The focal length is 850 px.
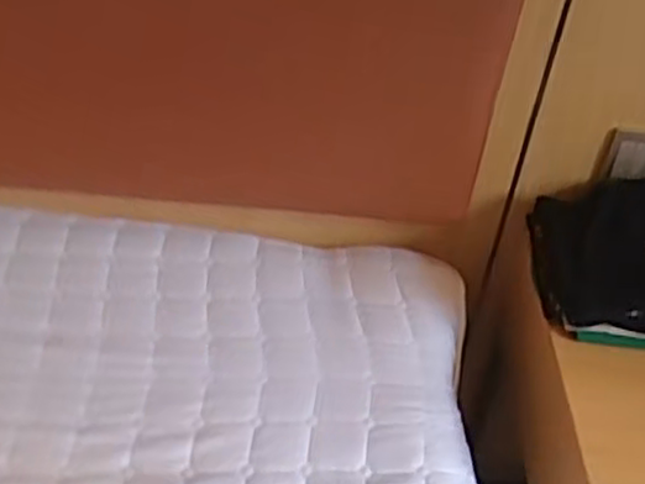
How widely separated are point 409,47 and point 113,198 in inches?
18.81

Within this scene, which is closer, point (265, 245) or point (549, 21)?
point (549, 21)

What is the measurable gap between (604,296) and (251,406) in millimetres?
463

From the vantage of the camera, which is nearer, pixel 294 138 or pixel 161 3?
pixel 161 3

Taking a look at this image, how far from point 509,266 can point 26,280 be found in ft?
2.26

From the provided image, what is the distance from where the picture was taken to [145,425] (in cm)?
99.6

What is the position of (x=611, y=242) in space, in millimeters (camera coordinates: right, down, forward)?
(374, 1, 1106)

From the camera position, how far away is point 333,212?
47.72 inches

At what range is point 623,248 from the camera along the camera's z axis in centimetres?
109.5

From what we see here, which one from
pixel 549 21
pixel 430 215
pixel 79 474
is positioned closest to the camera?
pixel 79 474

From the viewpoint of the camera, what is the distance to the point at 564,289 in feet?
3.52

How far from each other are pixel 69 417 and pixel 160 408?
0.344 ft

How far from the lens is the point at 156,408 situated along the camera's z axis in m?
1.02

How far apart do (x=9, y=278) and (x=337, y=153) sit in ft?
1.57

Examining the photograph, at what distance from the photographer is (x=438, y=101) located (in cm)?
113.0

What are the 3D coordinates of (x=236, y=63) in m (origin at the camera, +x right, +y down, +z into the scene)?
(-0.107, -0.223, 1.067)

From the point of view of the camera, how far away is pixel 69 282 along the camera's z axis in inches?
45.63

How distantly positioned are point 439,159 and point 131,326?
473mm

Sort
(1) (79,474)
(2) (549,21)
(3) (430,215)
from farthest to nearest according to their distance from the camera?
1. (3) (430,215)
2. (2) (549,21)
3. (1) (79,474)

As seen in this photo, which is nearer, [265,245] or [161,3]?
[161,3]

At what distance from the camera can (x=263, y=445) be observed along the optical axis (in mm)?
986

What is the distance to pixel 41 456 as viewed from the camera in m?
0.95

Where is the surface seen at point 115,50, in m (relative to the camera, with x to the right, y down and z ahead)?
(-0.255, -0.236, 1.051)
